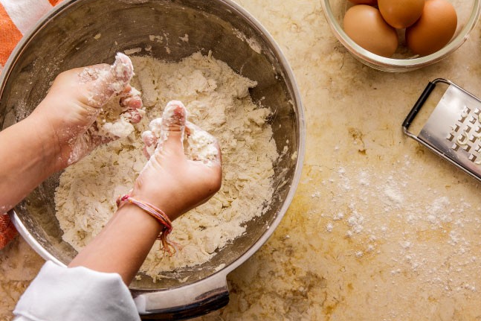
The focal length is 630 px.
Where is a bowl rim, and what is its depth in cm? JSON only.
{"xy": [297, 105], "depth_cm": 55.0}
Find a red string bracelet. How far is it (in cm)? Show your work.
Pixel: (156, 215)
Opposite edges: (128, 194), (176, 250)
Size in pixels = sqrt((176 - 128)^2 + (250 - 194)^2) = 74 px
True size ≈ 6.0 cm
Depth = focal length * true size / size in pixels = 630 * 6.0 / 74 = 51.1 cm
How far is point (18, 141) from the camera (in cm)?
55.3
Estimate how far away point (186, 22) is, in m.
0.639
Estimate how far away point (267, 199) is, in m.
0.621
